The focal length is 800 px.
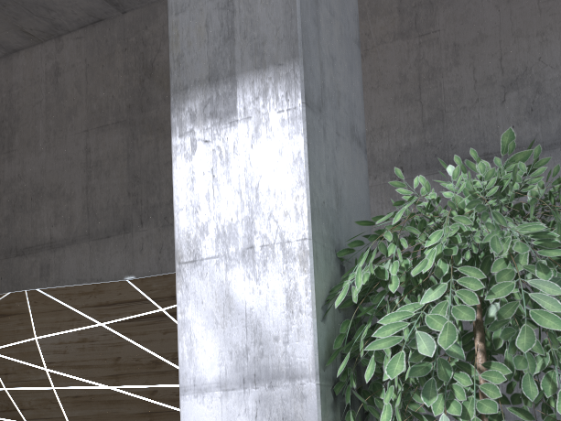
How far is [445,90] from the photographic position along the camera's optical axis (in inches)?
224

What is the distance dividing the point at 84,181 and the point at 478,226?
5290 mm

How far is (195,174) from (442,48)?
12.7ft

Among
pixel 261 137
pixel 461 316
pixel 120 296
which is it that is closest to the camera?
pixel 461 316

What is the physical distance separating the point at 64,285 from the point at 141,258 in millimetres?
799

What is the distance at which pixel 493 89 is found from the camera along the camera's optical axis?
555cm

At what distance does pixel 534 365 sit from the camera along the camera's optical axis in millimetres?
1740

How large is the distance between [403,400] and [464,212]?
19.8 inches

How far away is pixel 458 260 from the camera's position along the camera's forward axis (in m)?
1.97

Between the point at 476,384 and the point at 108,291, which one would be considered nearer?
the point at 476,384

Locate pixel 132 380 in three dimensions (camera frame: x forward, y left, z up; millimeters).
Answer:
(6088, 1152, -1307)

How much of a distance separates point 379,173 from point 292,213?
12.2 ft

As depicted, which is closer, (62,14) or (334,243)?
(334,243)

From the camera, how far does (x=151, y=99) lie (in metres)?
6.75

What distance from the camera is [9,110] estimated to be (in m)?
7.42

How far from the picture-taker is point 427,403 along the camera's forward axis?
1699 millimetres

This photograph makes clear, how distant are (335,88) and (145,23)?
4.87 m

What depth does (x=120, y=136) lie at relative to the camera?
22.3 feet

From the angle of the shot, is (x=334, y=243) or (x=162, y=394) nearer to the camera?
(x=334, y=243)

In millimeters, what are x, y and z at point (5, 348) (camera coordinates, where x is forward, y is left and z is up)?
(6404, 2264, -1113)

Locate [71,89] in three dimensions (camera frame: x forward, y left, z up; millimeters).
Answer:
(7150, 1813, 1039)

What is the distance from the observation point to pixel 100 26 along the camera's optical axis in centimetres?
717

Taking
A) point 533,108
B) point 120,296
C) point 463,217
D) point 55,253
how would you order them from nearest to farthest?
point 463,217, point 533,108, point 120,296, point 55,253
